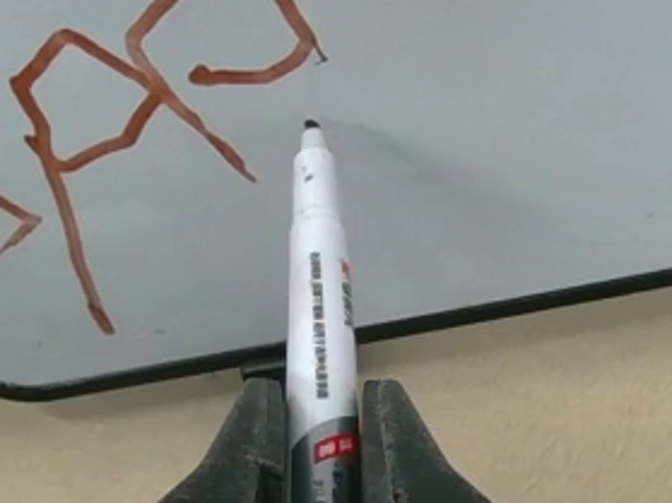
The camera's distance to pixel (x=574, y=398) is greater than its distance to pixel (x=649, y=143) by 0.05 meters.
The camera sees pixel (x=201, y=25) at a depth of 0.20 meters.
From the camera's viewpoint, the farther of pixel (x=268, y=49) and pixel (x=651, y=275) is pixel (x=651, y=275).
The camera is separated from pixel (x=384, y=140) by 0.22 meters.
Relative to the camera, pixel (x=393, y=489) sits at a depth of 0.10 meters.
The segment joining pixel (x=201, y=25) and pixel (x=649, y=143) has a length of 0.10 meters.
